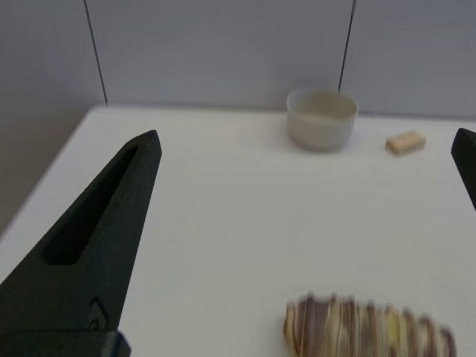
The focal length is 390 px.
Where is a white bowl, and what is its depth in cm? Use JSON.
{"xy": [321, 108], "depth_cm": 65.5}
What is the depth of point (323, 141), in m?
0.591
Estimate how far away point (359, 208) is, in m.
0.511
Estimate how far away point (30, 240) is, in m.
0.435
